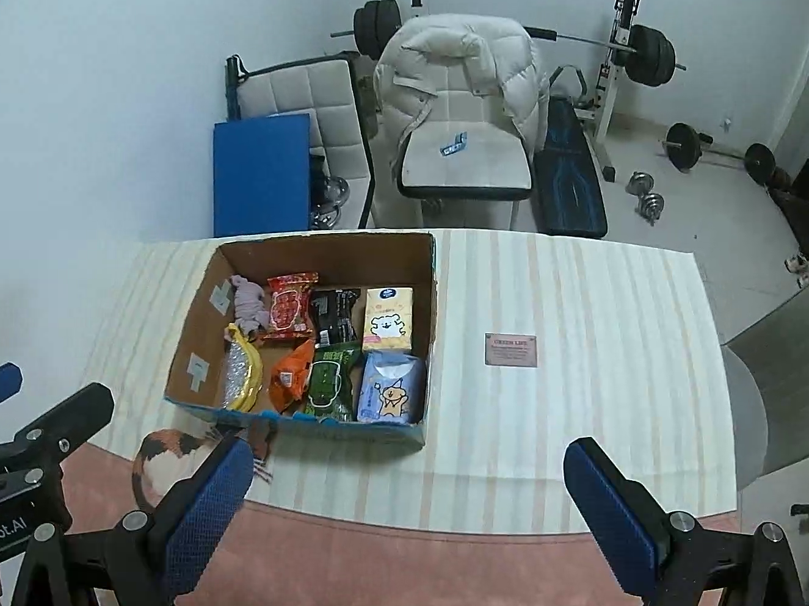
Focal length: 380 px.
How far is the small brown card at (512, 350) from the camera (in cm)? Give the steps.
Actual size ≈ 7.3 cm
Edges: (485, 349), (536, 351)
Size in the image = sqrt((536 - 485)^2 + (351 - 349)^2) = 51 px
Distance from the camera = focal length * actual size / size in the image = 380 * 7.3 / 51 = 54.4 cm
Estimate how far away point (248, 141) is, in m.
0.912
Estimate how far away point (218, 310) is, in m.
0.532
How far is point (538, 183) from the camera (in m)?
1.458
